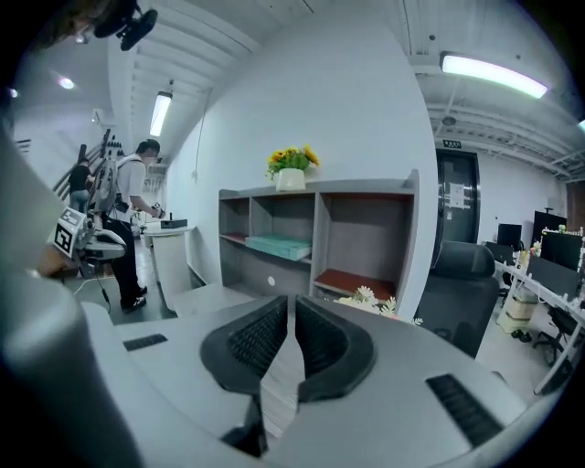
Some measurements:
### Which is farther out, pixel <364, 136> or pixel <231, 292>?
That would be pixel <231, 292>.

### Find the distance between pixel <367, 164> and the camera.
About 15.5 inches from the camera.

### What is the distance between pixel <193, 181> and pixel <364, 136>, measured point to point?
Straight line: 69.1 inches.

